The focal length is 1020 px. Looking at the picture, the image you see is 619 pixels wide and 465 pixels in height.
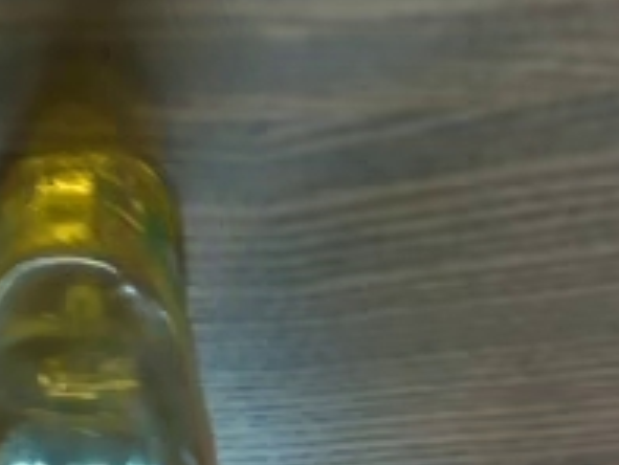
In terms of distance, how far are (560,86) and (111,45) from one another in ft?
0.32

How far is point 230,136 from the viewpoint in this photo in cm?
22.5

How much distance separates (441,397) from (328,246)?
47 millimetres

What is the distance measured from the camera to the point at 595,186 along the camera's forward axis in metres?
0.24

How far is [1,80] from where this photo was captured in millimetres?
210

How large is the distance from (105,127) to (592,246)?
0.11 meters

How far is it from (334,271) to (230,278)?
2.3 cm

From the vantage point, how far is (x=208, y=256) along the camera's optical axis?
0.767 ft

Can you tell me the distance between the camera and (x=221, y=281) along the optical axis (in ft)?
0.78

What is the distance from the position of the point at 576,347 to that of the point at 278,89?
94mm

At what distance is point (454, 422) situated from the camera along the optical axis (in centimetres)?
26.0

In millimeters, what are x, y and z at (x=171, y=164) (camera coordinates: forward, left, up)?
(225, 31, 15)

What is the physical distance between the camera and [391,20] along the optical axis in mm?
223

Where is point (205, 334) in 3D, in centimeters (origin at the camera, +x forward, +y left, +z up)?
(24.0, 2.5, -2.4)

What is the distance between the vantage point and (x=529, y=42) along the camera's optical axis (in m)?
0.23

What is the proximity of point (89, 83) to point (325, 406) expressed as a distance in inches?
3.77

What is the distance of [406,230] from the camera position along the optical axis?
0.790 feet

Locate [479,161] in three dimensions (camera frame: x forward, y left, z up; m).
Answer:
(0.238, -0.035, 0.016)
